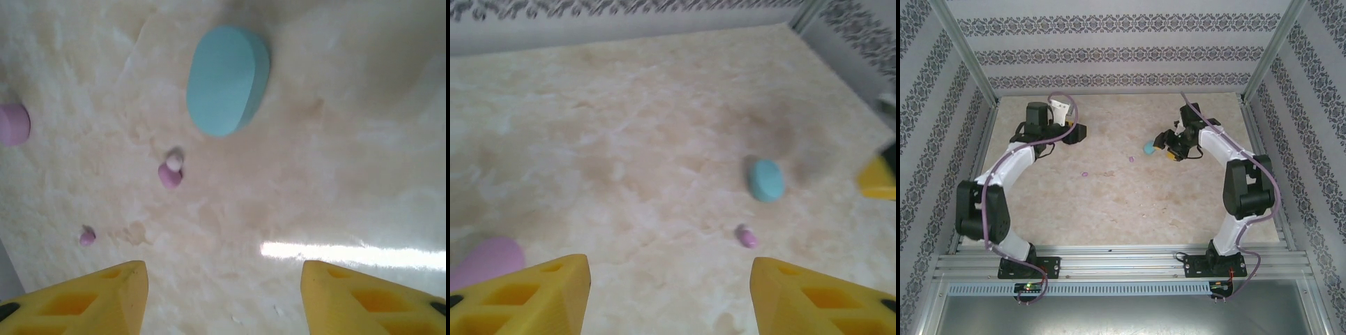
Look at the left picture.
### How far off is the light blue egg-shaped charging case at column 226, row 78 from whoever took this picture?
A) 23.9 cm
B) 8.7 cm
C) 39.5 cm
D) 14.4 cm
D

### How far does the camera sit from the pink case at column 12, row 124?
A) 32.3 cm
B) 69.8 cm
A

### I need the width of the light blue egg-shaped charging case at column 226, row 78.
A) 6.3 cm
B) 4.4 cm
B

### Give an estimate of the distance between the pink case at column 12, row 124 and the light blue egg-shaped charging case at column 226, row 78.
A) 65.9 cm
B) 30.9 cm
B

